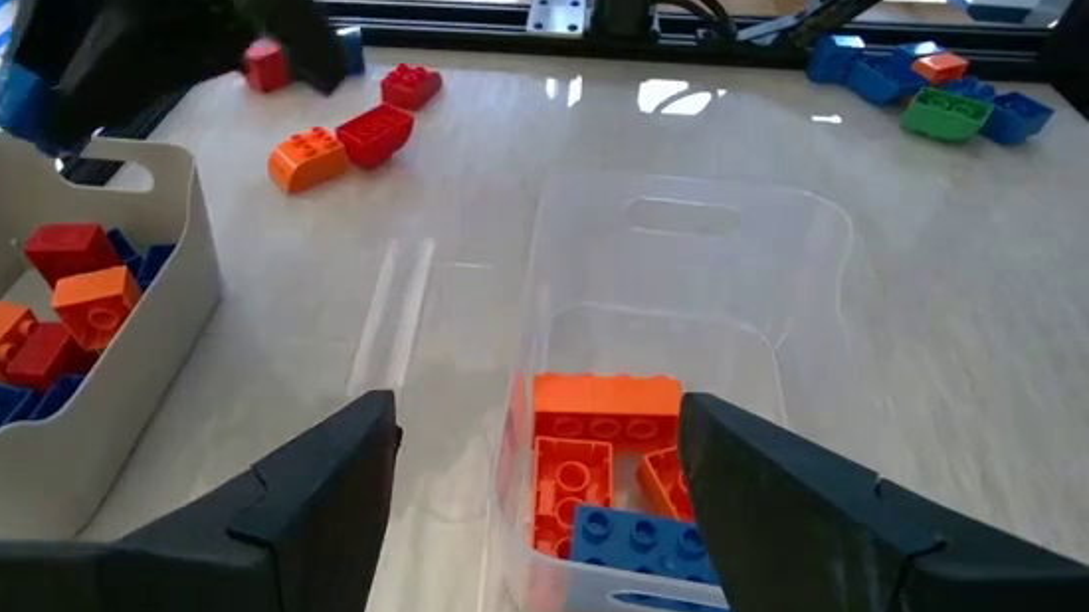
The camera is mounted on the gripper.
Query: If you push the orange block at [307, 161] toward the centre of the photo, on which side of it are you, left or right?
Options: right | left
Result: left
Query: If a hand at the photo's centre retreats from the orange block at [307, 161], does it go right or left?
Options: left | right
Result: right
